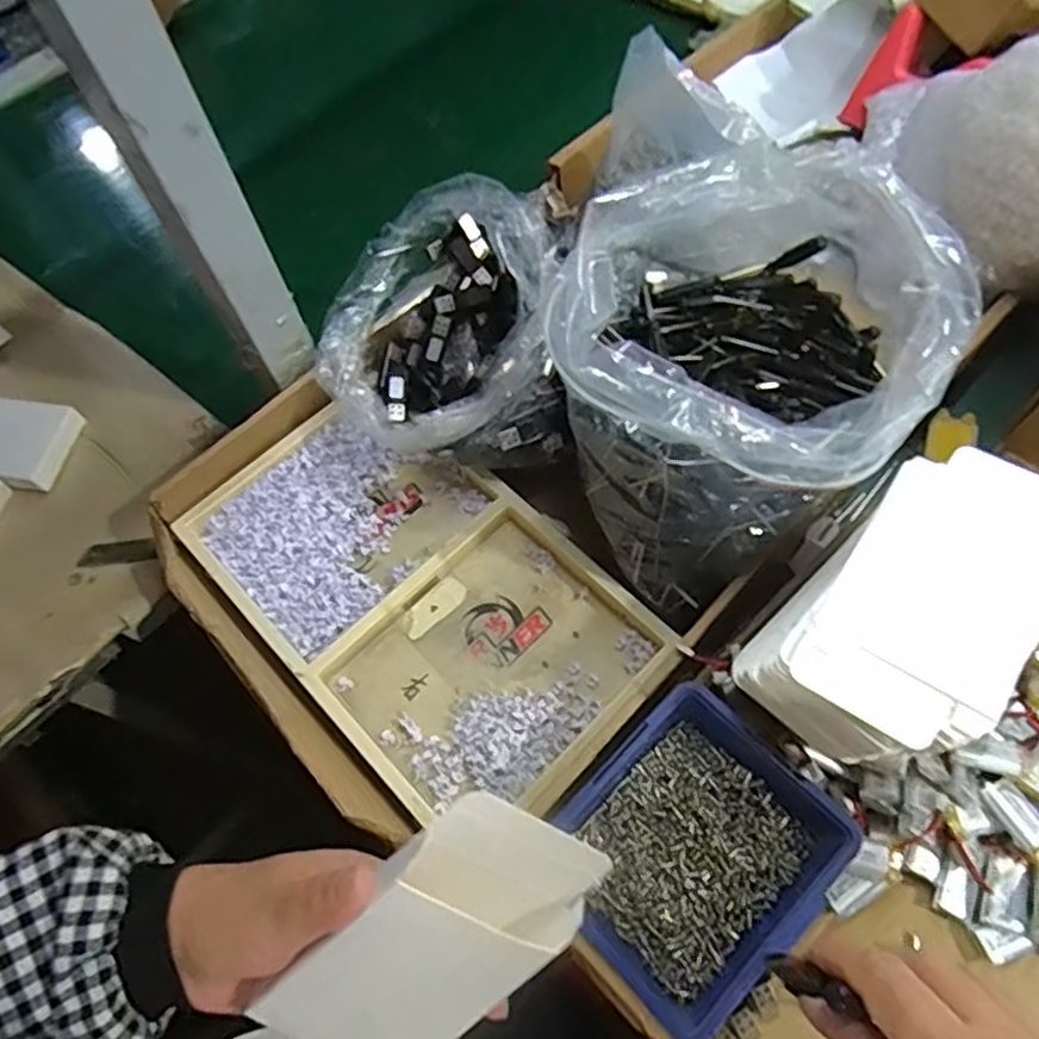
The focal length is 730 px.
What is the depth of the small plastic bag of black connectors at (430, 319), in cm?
54.3
